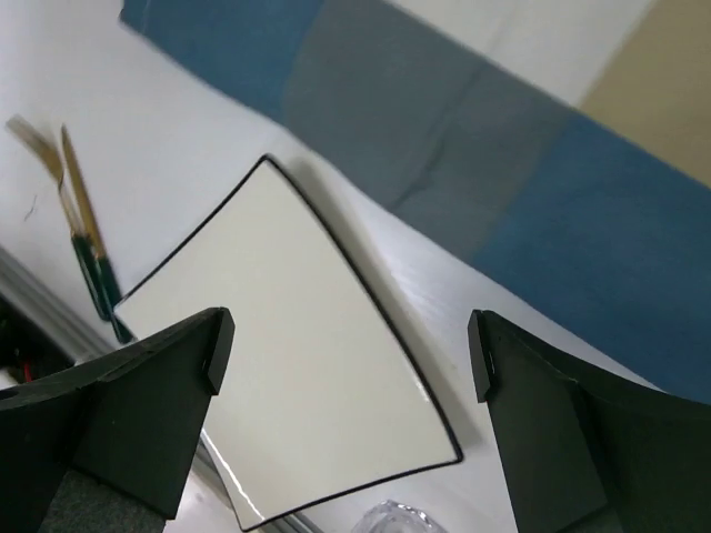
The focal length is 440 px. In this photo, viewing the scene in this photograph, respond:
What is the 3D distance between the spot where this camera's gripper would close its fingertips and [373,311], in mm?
113

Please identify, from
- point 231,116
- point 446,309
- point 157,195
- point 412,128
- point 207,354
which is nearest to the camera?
point 207,354

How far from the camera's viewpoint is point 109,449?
0.276 feet

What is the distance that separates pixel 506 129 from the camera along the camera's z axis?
0.693 ft

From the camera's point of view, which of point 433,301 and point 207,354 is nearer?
point 207,354

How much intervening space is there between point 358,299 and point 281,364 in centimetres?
9.3

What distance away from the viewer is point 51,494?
7.0 centimetres

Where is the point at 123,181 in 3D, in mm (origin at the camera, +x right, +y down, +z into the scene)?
(-196, -66, 351)

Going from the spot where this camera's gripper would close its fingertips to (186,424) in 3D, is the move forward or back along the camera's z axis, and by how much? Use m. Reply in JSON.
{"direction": "back", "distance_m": 0.029}

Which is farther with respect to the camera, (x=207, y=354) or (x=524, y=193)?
(x=524, y=193)

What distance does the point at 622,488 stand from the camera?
2.63 inches

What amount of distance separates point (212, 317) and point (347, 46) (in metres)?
0.170

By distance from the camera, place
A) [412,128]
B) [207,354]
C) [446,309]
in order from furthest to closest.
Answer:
[446,309], [412,128], [207,354]

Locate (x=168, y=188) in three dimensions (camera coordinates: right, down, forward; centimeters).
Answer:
(-15.0, -5.7, 33.1)

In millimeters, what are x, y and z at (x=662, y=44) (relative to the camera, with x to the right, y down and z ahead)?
(123, -90, 178)

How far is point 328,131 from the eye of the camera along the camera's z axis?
25.1 cm

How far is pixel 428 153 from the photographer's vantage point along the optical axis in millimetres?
230

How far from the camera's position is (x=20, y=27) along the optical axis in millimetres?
363

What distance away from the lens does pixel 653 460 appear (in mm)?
59

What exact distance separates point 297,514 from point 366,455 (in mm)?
108

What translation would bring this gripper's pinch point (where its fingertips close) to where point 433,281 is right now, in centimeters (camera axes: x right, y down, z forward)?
(4.5, -0.9, 10.4)

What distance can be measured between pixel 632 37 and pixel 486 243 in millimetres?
109

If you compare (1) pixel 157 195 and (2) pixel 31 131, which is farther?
(2) pixel 31 131

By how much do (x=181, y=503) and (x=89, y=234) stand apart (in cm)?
26.7

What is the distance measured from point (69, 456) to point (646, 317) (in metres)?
0.223

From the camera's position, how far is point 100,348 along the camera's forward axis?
0.425 metres

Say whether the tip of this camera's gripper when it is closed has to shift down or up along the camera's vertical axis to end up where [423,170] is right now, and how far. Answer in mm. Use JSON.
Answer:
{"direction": "up", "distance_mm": 69}
